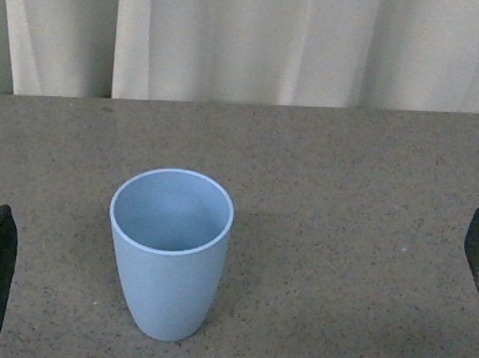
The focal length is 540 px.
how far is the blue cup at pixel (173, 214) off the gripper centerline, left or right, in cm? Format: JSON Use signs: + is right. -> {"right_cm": -1.7}
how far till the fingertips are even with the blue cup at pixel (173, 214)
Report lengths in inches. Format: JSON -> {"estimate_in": 9.1}
